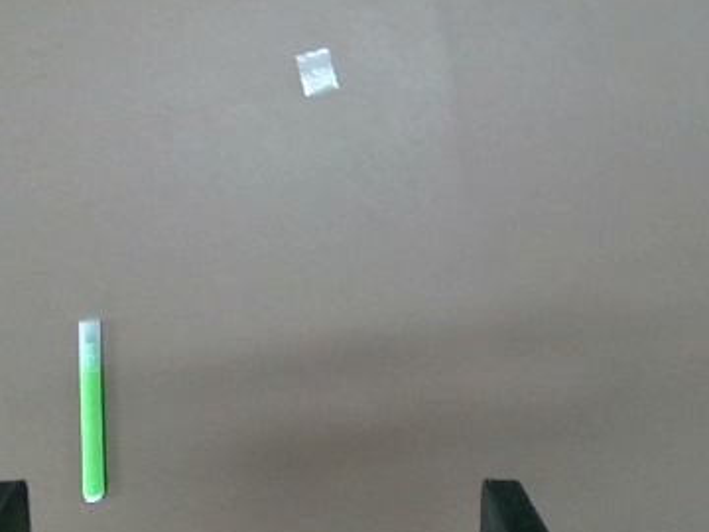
Estimate depth: point (548, 391).
A: 1.21 metres B: 5.67 metres C: 2.62 metres D: 0.56 metres
=> D
Estimate depth: point (355, 373).
A: 0.56 metres B: 0.91 metres C: 1.48 metres
=> A
Estimate depth: point (625, 117).
A: 0.54 metres B: 0.25 metres C: 1.17 metres
=> A
Estimate depth: point (483, 69).
A: 0.54 metres B: 1.07 metres
=> A
Estimate depth: point (42, 292).
A: 4.09 metres B: 0.55 metres C: 1.07 metres D: 2.09 metres
=> B
